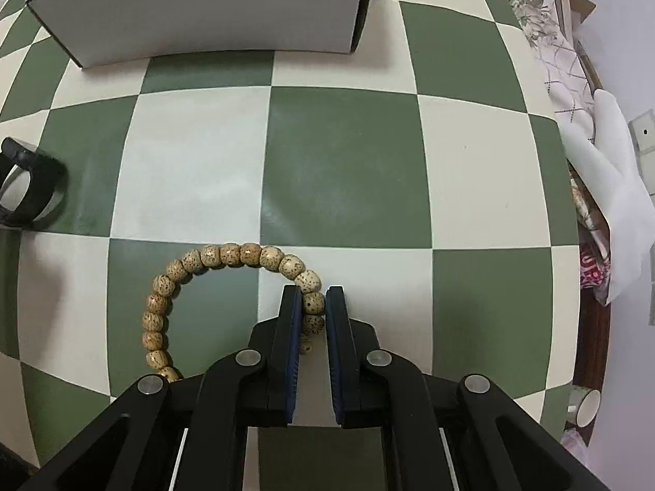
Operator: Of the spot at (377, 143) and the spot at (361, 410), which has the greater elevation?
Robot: The spot at (361, 410) is higher.
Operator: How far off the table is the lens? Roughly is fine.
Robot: The camera is at 0.13 m.
